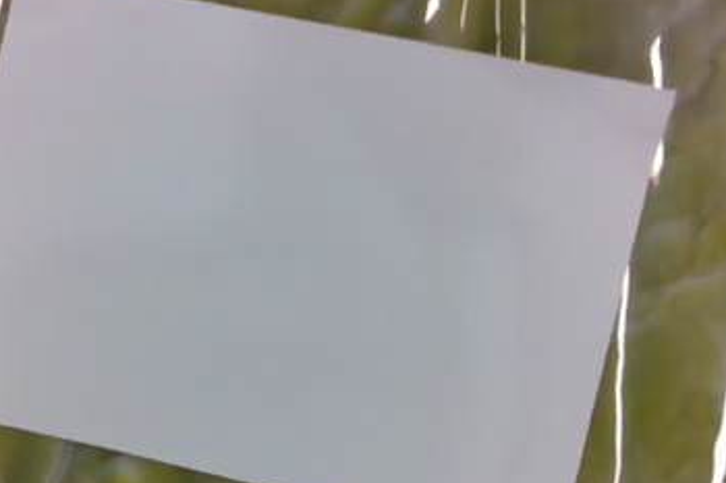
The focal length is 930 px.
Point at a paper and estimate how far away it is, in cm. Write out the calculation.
Pixel: (305, 212)
Edges: (237, 480), (346, 30)
Size in the image = √((346 - 237)² + (480 - 30)²) = 463 px
True size ≈ 21.3 cm
Distance from the camera = focal length · true size / size in the image = 930 · 21.3 / 463 = 42.8 cm
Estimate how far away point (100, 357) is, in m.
0.437
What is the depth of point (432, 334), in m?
0.429
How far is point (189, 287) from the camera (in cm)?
43.5
